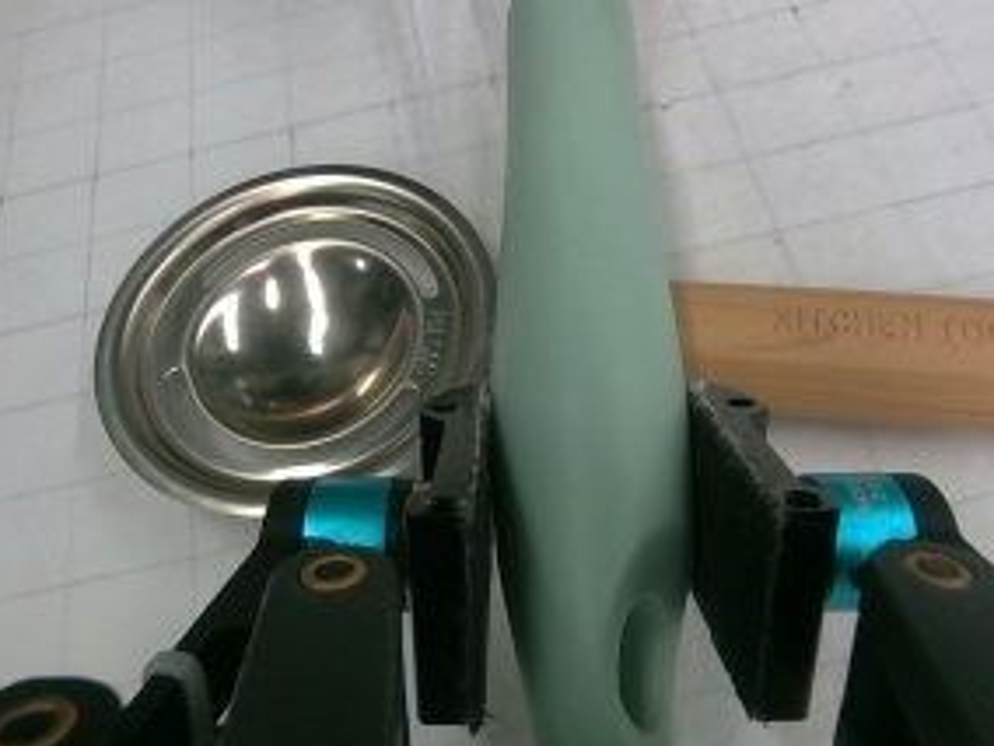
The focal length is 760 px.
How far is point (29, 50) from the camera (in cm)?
20.1
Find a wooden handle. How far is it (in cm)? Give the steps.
Pixel: (957, 358)
Edge pixels: (958, 424), (966, 298)
Size in the image = √((966 - 958)² + (424 - 298)²) = 126 px
Actual size ≈ 2.0 cm
Depth = focal length × actual size / size in the image = 760 × 2.0 / 126 = 12.1 cm
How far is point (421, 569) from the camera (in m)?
0.071
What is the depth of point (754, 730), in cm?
11.3
